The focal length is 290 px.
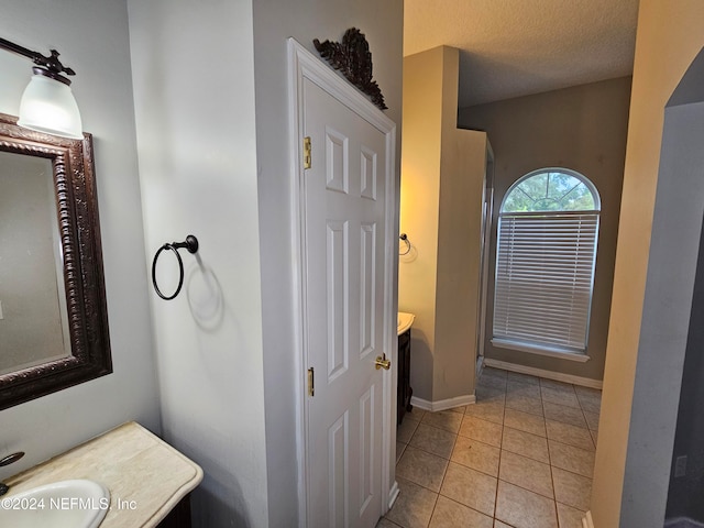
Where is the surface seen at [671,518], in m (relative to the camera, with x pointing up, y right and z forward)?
(-1.35, 1.70, 1.56)

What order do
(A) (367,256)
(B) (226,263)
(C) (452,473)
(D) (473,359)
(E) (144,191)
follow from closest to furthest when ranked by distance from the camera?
(B) (226,263) < (E) (144,191) < (A) (367,256) < (C) (452,473) < (D) (473,359)

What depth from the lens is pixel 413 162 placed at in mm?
2506

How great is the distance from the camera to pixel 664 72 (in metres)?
0.99

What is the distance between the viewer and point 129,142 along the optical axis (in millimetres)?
1031

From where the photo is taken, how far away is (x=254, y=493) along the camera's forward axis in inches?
35.0

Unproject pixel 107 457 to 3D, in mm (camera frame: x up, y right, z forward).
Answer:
(-602, -763, 914)

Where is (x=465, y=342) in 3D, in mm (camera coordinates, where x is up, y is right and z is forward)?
(-726, 1051, 2707)

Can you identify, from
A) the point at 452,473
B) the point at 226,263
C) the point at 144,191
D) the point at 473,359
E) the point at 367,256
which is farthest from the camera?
the point at 473,359

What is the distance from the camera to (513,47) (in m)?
2.29

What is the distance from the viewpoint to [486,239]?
318 cm

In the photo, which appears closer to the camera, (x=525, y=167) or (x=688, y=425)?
(x=688, y=425)

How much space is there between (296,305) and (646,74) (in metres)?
1.66

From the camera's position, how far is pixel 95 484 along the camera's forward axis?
795mm

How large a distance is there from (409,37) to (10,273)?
105 inches

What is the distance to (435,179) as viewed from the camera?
244 cm

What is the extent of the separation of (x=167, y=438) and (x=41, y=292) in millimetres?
681

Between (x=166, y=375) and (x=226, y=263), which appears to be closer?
(x=226, y=263)

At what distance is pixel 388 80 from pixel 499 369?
130 inches

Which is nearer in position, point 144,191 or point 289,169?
point 289,169

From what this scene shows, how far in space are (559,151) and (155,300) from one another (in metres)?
3.63

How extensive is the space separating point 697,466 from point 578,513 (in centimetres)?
64

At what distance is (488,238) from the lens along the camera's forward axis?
130 inches
